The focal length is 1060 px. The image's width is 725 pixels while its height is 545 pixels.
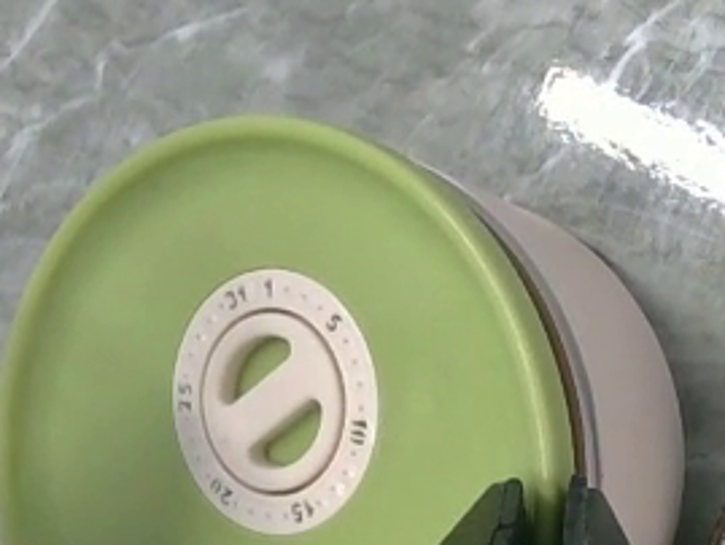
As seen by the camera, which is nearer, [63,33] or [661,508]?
[661,508]

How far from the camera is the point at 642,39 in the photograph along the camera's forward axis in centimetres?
22.3

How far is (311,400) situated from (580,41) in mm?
106

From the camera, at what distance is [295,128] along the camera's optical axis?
17.0 centimetres

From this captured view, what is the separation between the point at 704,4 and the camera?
0.217 metres

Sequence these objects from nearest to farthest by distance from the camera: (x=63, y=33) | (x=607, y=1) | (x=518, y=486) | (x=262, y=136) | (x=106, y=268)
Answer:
1. (x=518, y=486)
2. (x=262, y=136)
3. (x=106, y=268)
4. (x=607, y=1)
5. (x=63, y=33)

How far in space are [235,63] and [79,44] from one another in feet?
0.173

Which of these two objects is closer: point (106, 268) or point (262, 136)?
point (262, 136)

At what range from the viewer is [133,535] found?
0.634ft

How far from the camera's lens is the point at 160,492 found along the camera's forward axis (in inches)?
7.52

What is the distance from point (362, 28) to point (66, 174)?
0.317ft

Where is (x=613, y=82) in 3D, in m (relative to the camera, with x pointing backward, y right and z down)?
(-0.226, 0.054, -0.041)

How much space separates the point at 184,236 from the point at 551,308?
2.60 inches

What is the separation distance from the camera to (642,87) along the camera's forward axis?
22.2 centimetres

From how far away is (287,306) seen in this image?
0.176 m

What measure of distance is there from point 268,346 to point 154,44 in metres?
0.139

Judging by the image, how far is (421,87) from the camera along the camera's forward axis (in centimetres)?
25.1

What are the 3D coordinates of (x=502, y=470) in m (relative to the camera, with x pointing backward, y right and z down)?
(-0.150, 0.020, 0.028)

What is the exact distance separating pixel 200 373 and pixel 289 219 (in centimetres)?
3.2

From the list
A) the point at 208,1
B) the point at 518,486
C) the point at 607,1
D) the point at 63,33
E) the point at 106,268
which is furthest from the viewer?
the point at 63,33

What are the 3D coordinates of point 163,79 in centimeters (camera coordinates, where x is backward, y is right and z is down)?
(-29.3, -4.9, -4.9)

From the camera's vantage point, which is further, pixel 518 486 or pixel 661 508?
pixel 661 508

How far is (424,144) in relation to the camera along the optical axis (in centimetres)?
25.0
